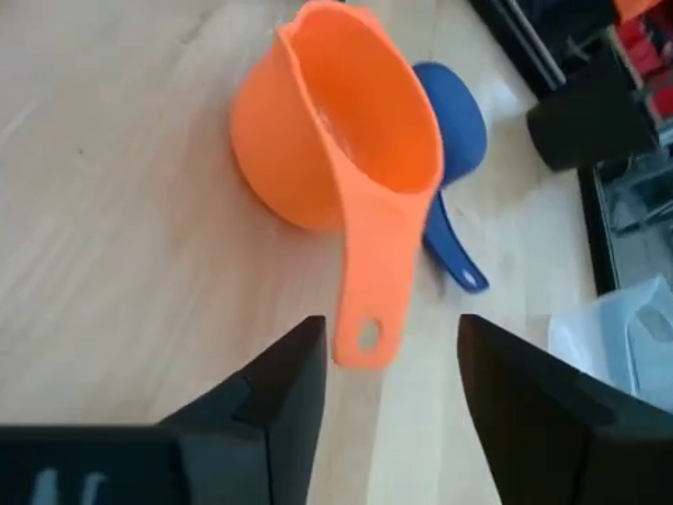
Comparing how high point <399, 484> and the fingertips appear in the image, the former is lower.
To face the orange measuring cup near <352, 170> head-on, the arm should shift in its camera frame up.
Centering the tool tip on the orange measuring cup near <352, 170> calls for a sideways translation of 1cm left.
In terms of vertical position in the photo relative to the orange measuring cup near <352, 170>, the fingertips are further down.
